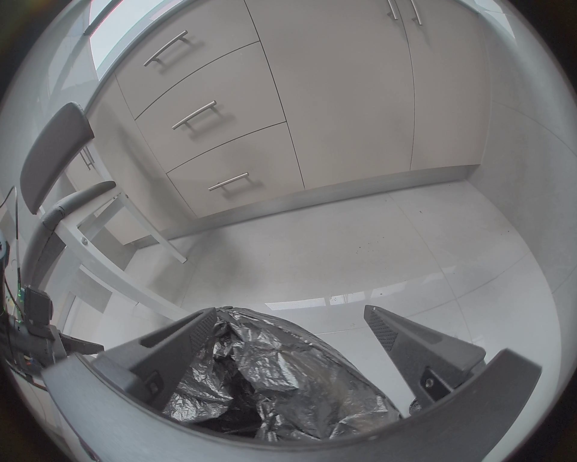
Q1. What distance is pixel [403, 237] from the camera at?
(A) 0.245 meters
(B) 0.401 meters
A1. B

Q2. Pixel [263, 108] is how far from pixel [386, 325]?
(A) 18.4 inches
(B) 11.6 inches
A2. A

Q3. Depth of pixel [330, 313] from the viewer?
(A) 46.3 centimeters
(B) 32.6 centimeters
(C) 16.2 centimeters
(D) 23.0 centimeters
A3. B

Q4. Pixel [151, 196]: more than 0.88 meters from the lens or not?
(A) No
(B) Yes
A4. A

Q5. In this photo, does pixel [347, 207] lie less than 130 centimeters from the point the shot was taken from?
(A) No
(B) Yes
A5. B

